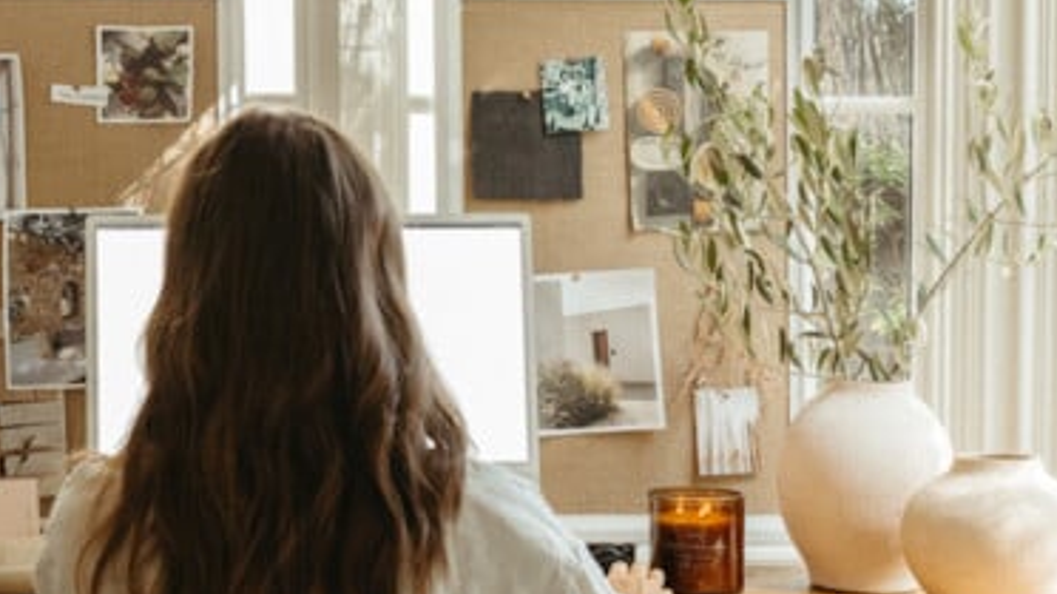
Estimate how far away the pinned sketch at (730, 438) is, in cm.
278.9
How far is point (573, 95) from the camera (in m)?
2.78
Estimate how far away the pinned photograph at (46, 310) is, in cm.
273.2
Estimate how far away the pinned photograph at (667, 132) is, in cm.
278.5
